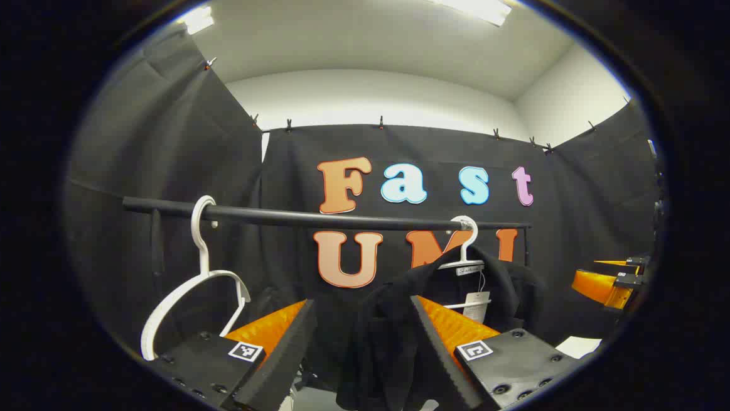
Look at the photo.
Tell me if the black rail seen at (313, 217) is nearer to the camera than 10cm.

Nope.

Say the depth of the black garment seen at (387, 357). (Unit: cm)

29.0

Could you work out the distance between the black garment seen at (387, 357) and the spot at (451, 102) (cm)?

269.1

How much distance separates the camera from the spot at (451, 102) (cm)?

201.8

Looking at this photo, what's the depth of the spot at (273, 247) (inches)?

37.3

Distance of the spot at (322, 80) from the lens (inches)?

83.1

